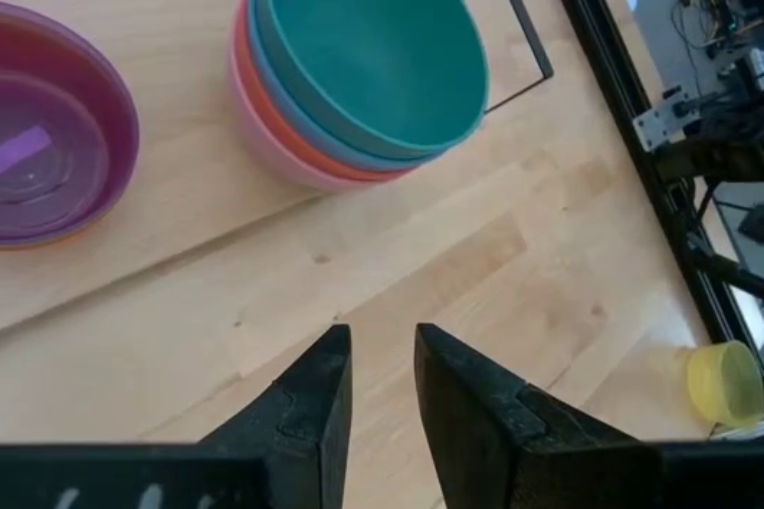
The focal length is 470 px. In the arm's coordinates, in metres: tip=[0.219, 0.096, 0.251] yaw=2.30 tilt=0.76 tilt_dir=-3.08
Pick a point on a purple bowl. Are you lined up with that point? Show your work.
Purple bowl: at (3, 144)
Spot straight below the gripper: (176, 360)
Offset right in the image: about -0.107 m
Offset up in the image: about 0.109 m
Image right, in the arm's axes = (cos(yaw), sin(yaw)) = (cos(2.30), sin(2.30)) = (-0.666, 0.746)
Image up, in the arm's axes = (-sin(yaw), cos(yaw)) = (-0.746, -0.666)
Move = offset right * image right + offset up * image up = -0.107 * (-0.666, 0.746) + 0.109 * (-0.746, -0.666) = (-0.010, -0.152) m
Target = tip + move = (0.219, 0.096) + (-0.010, -0.152) = (0.209, -0.056) m
Length of the move = sqrt((-0.010)^2 + (-0.152)^2) = 0.152 m
Lined up (within 0.02 m)? 0.152 >= 0.02, so no
